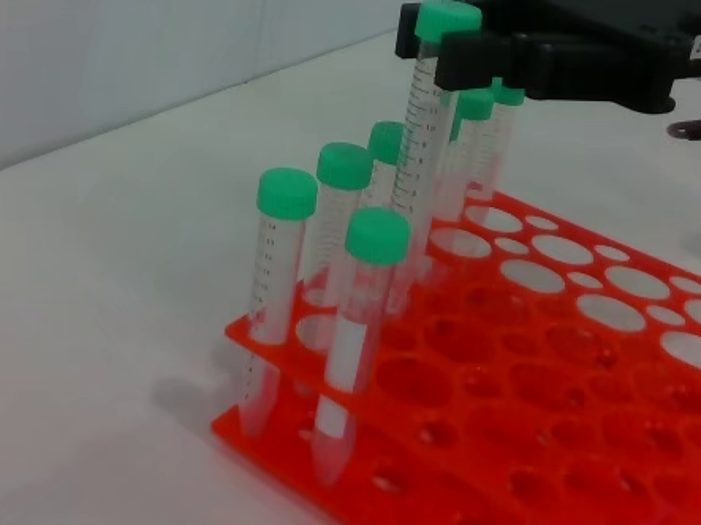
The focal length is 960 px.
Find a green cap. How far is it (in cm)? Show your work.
Pixel: (288, 192)
Edges: (258, 194), (317, 194)
Size in pixels = 317 - 258 = 59 px
True size ≈ 2.0 cm
Distance = focal length · true size / size in pixels = 960 · 2.0 / 59 = 32.5 cm
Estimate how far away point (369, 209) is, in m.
0.319
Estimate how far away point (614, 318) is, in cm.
44.2
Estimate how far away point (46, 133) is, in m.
0.575
